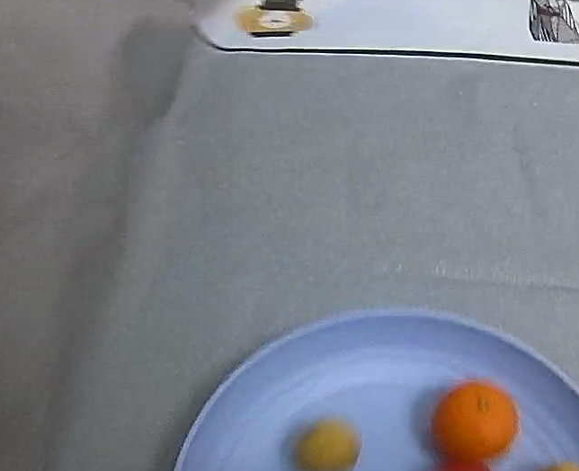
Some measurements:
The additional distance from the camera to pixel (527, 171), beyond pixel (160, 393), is 117 millimeters.
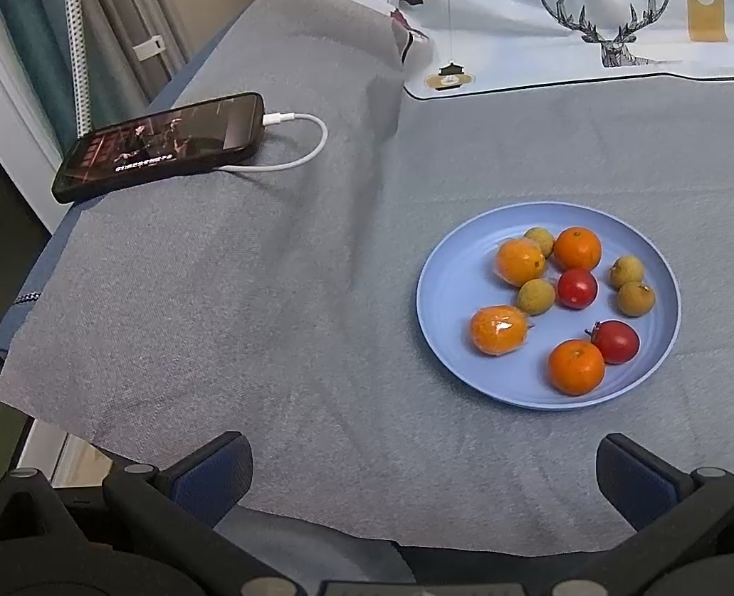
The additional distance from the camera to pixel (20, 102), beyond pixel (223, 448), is 694 millimeters.
